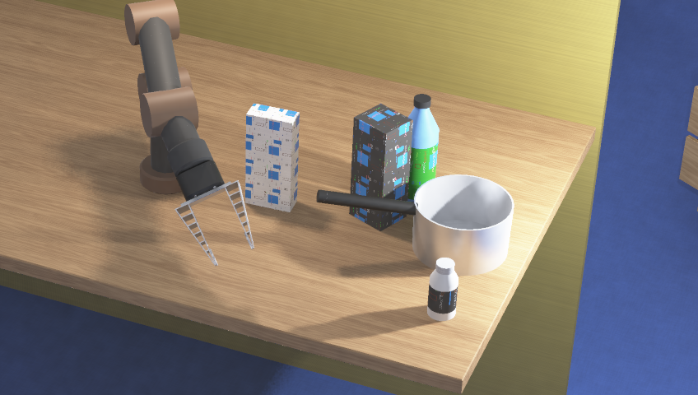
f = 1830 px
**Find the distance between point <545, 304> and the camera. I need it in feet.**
12.4 feet

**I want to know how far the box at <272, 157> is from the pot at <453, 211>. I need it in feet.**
1.1 feet

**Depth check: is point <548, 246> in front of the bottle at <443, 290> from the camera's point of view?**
no

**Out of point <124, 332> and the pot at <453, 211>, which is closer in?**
the pot at <453, 211>

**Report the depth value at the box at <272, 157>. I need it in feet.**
10.4 feet

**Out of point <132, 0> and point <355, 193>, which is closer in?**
point <355, 193>

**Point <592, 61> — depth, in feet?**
11.3 feet

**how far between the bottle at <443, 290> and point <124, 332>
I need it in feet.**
4.7 feet

